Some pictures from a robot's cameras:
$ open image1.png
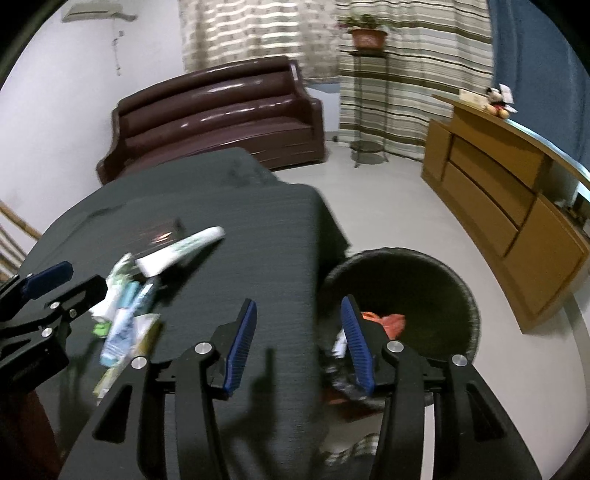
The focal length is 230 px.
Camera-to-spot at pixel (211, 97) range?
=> 1.6 m
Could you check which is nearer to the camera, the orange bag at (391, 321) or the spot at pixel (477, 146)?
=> the orange bag at (391, 321)
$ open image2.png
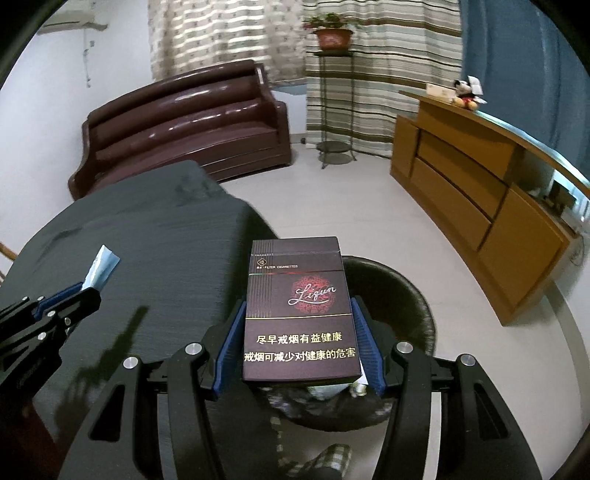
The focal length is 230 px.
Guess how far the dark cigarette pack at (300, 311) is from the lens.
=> 0.1 m
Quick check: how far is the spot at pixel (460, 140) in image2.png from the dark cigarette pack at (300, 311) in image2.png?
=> 1.1 m
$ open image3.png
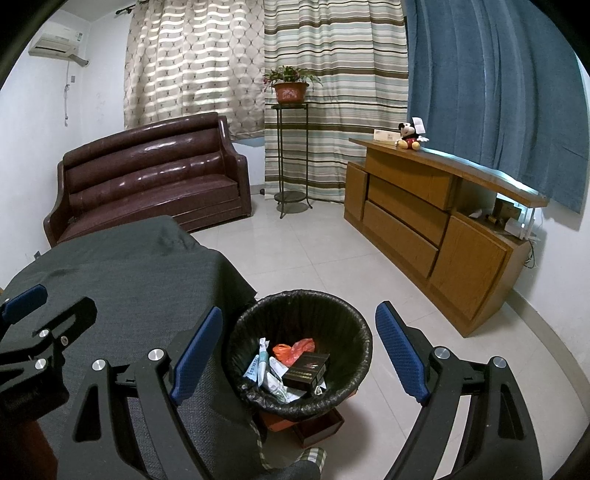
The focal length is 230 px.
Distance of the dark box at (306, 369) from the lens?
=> 0.3 m
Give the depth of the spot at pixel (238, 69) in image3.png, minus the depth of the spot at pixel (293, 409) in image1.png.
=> 1.6 m
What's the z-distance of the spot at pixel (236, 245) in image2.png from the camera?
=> 0.2 m
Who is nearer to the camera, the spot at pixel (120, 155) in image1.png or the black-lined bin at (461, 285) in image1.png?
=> the black-lined bin at (461, 285) in image1.png
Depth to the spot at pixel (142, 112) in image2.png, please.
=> 1.4 m
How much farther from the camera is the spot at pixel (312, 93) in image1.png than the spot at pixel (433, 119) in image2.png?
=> 1.0 m
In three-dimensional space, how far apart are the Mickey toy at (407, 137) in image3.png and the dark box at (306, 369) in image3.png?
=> 1.3 m
